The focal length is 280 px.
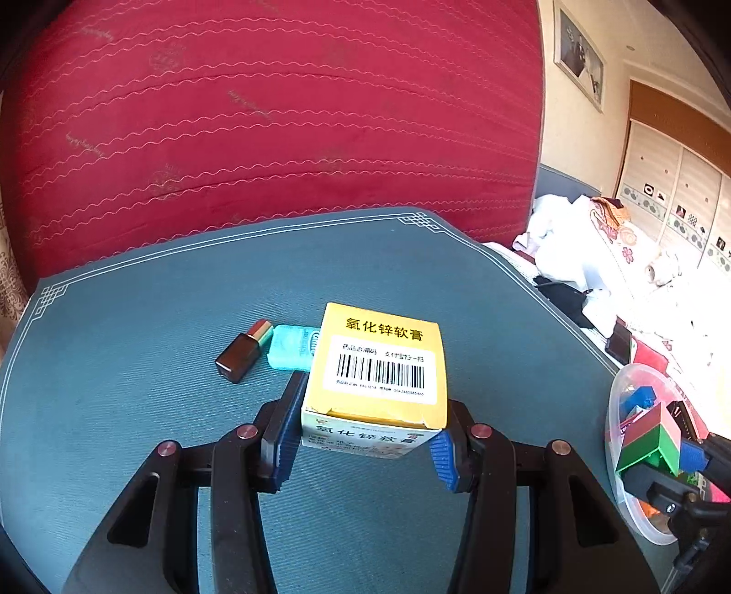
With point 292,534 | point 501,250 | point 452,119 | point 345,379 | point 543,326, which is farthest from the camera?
point 501,250

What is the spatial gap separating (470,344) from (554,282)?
19.45 inches

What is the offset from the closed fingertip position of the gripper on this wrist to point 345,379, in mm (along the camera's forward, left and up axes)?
(-49, 4, 13)

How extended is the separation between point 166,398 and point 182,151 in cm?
39.3

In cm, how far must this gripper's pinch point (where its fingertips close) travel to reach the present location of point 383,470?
8.1

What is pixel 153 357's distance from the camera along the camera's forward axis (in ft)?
0.66

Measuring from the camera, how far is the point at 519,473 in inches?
2.41

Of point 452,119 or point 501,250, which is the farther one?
point 501,250

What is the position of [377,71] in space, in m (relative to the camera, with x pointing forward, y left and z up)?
(0.431, -0.036, 0.483)

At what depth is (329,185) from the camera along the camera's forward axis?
20.41 inches

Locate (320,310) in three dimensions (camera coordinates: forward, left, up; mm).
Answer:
(276, 39, -4)

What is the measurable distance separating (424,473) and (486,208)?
86.1 centimetres

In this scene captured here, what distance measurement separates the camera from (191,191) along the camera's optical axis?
38.6cm

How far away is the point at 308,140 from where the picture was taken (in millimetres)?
449

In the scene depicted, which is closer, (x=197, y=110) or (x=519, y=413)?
(x=519, y=413)

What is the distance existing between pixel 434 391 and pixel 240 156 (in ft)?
1.59

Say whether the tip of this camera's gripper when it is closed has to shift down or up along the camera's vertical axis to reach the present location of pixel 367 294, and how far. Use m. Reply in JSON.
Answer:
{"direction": "up", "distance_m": 0.048}

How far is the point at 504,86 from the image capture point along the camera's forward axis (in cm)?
60.3

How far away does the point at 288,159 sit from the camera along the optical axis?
45.1 cm

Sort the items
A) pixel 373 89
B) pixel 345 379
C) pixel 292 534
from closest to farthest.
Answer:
pixel 345 379 → pixel 292 534 → pixel 373 89

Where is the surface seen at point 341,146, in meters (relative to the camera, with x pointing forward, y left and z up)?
(0.487, 0.038, 0.312)

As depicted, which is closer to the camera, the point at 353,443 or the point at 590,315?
the point at 353,443

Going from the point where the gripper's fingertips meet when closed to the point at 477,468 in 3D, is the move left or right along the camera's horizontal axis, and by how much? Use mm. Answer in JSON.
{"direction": "right", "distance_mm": 33}

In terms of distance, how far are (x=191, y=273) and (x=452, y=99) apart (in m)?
0.70

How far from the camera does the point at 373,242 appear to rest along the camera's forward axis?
40.2cm

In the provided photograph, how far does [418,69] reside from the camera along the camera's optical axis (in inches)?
18.24

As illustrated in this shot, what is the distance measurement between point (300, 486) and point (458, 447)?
0.12 metres
